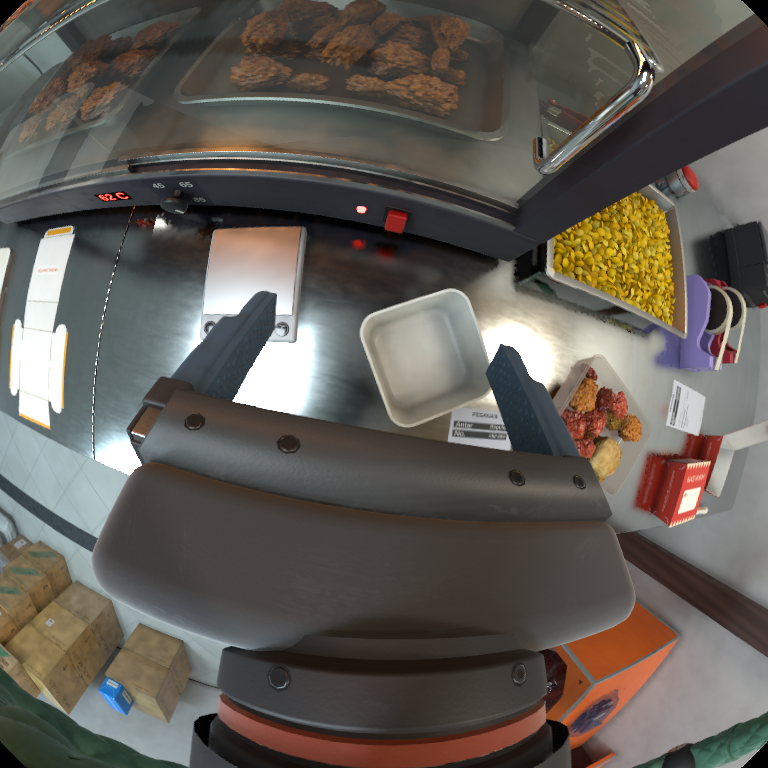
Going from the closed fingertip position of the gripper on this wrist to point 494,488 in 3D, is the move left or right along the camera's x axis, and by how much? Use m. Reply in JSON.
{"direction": "right", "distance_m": 0.021}

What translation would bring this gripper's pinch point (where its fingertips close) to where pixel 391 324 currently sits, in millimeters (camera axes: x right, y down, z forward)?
(6, -38, 176)

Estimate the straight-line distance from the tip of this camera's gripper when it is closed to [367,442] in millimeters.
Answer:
94

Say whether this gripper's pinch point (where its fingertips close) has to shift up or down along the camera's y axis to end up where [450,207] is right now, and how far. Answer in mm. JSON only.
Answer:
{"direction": "up", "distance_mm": 130}

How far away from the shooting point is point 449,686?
0.025 meters

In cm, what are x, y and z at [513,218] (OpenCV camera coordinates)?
(12.2, -15.6, 25.2)

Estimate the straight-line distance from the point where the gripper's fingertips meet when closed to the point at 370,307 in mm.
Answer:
185

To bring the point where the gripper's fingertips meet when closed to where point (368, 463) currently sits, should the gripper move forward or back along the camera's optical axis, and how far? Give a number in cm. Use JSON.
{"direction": "back", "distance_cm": 9.0}

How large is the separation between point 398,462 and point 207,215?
15.03 inches

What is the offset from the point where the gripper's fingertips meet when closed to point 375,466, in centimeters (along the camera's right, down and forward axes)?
(-0.4, 4.0, -9.0)

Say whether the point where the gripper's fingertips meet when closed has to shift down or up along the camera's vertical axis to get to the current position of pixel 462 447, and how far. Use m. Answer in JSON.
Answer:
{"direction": "down", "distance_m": 0.039}

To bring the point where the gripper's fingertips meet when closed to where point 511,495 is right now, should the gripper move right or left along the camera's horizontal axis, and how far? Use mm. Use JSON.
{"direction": "right", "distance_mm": 25}

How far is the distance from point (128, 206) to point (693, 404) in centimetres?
99.2

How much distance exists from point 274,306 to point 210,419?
0.092 meters

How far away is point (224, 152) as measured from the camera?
0.678ft

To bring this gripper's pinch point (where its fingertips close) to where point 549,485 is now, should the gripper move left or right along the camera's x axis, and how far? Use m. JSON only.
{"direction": "right", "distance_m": 0.037}

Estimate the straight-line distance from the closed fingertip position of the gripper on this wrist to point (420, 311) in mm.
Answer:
186

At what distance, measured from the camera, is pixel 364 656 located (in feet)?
0.098

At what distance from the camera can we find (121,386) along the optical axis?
29.7 cm

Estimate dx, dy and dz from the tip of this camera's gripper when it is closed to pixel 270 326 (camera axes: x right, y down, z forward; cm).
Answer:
(-5.4, -0.2, -1.3)
